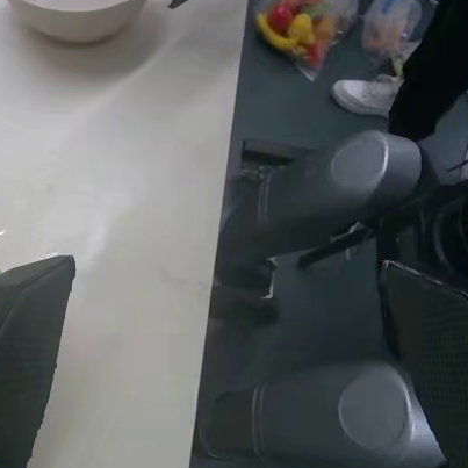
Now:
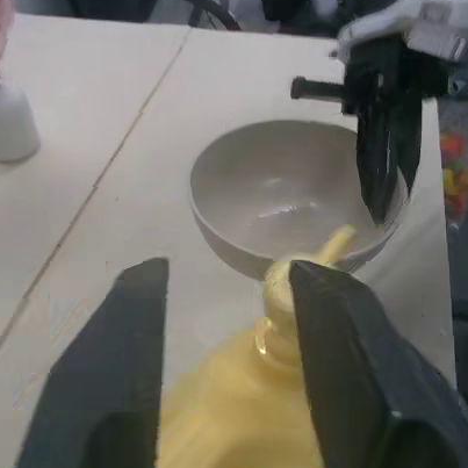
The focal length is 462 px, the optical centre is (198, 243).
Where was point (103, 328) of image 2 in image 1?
on the gripper
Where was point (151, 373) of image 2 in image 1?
on the gripper
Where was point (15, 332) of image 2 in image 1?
out of view
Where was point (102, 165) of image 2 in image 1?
out of view
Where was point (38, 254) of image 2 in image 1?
out of view
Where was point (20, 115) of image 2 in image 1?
out of view
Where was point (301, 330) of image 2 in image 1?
on the gripper
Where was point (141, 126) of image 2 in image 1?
out of view
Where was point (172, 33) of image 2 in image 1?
out of view
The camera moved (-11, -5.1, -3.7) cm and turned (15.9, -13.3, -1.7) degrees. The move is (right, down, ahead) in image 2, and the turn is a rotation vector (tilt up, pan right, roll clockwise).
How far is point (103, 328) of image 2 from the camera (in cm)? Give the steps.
Match in image 1: it moves with the camera, so can't triangulate
Depth ≈ 6.9 cm
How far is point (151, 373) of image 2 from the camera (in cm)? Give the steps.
Match in image 1: it moves with the camera, so can't triangulate
Depth ≈ 6.4 cm
